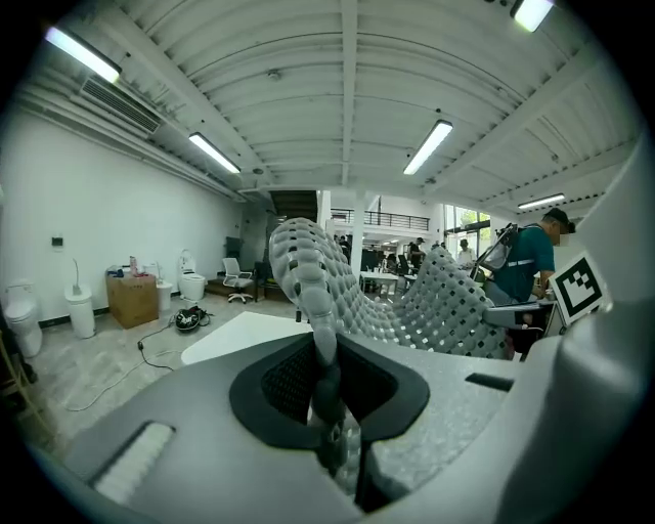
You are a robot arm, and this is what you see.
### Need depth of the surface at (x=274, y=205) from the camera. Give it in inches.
~171.4in.

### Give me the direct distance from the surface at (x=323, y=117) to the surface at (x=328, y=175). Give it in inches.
~65.7in.

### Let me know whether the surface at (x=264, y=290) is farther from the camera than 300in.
No.

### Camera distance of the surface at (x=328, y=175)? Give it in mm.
~3251mm.

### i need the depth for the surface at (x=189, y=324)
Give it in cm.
~156.1cm.

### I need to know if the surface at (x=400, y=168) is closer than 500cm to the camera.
Yes.

